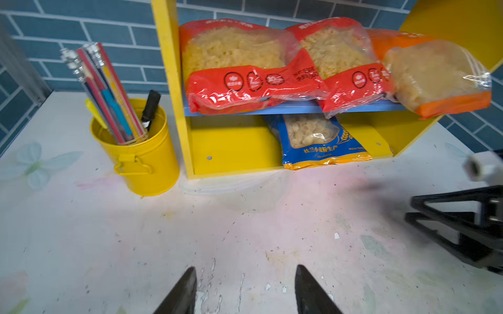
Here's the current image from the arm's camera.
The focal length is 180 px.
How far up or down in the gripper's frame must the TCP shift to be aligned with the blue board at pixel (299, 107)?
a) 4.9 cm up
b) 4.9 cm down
a)
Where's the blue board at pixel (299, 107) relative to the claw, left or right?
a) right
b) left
a)
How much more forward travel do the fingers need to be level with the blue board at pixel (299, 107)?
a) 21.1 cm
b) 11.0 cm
a)
